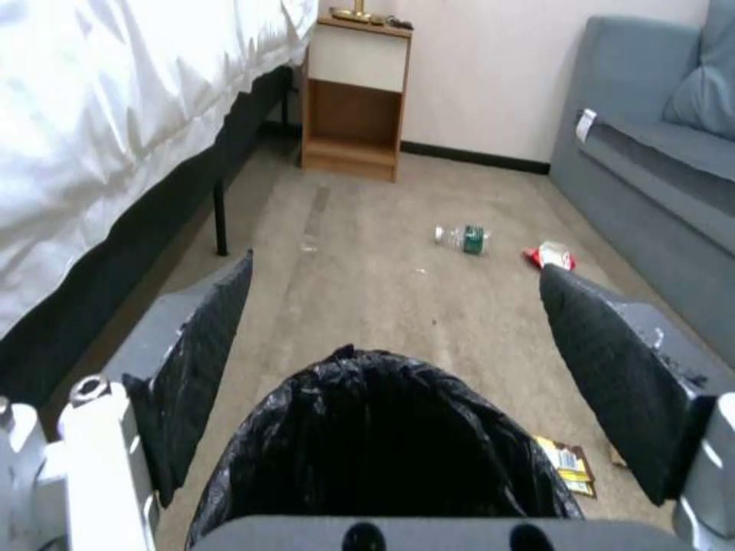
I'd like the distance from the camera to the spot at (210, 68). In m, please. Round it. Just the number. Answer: 0.55
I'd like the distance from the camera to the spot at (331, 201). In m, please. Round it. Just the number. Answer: 1.34
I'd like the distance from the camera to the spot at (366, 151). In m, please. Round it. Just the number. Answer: 1.57
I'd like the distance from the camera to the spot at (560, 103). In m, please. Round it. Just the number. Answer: 1.82
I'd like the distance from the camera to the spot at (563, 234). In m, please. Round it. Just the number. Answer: 1.41
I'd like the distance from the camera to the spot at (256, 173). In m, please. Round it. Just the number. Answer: 1.44
